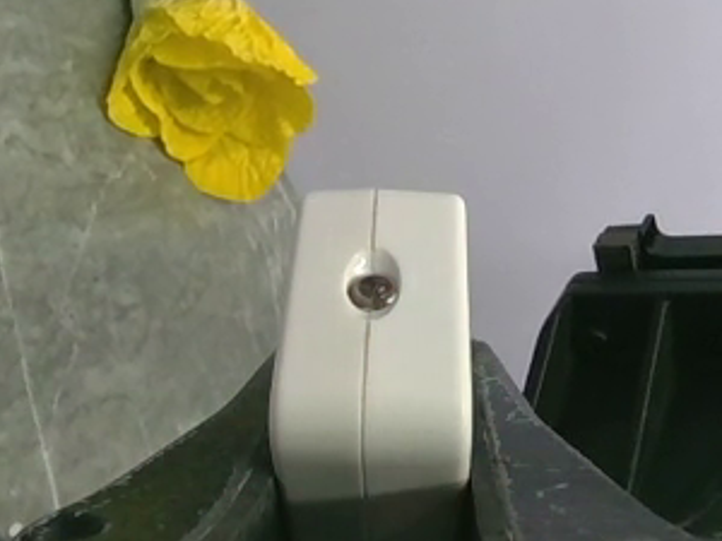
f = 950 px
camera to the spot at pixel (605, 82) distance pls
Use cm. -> 83.1
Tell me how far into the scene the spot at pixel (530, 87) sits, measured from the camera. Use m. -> 0.845
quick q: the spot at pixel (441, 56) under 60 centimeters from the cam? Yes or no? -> No.
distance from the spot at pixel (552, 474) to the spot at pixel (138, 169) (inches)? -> 21.4
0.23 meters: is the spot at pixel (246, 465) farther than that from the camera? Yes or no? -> No.
